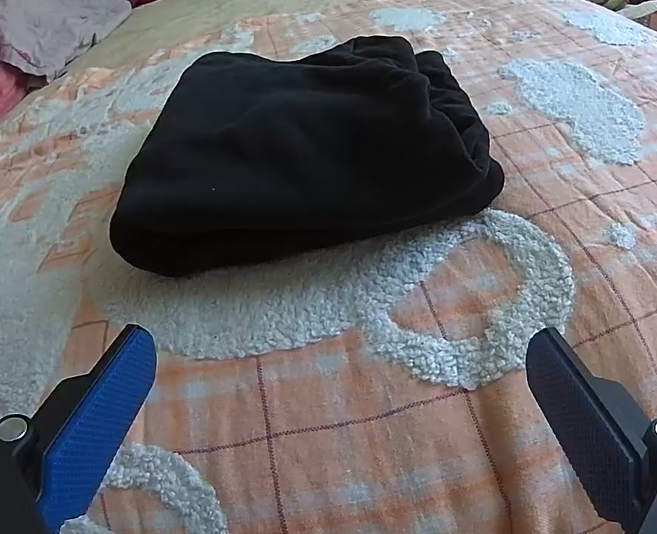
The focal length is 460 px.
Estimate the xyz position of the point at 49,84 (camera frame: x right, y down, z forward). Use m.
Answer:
(-0.593, -0.360, 0.784)

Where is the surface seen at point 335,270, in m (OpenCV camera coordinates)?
(0.003, 0.002, 0.228)

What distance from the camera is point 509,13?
48.0cm

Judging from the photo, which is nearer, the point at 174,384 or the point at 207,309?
the point at 174,384

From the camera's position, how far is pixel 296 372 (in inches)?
7.60

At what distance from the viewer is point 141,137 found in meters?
0.408

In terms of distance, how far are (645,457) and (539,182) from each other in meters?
0.201

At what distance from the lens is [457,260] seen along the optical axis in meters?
0.217

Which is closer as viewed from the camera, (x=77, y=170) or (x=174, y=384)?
(x=174, y=384)

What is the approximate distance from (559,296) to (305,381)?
4.53 inches

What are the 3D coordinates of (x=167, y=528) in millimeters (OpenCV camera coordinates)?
(-63, 106, 154)

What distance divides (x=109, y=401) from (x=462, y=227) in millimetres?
189

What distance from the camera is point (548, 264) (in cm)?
19.6

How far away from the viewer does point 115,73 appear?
0.656 meters

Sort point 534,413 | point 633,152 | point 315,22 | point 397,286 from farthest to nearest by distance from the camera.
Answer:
point 315,22 > point 633,152 > point 397,286 > point 534,413

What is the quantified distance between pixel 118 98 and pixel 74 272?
1.184 feet

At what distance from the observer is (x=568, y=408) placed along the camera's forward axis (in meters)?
0.087

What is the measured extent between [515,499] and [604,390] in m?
0.087

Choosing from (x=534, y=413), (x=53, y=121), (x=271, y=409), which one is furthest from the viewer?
(x=53, y=121)

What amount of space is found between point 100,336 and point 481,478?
0.629 ft

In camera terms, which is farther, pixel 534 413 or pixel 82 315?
pixel 82 315

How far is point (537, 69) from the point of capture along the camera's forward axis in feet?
1.135

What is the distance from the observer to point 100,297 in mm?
243
